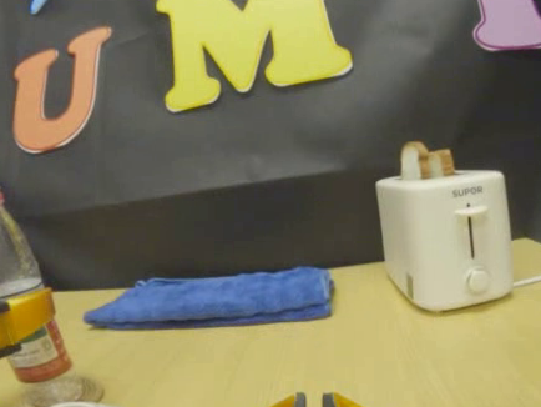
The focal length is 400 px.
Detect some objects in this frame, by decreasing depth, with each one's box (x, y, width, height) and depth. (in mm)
orange letter U: [12, 26, 100, 128]; 747 mm
blue towel: [84, 267, 248, 63]; 477 mm
white toaster: [376, 171, 136, 140]; 400 mm

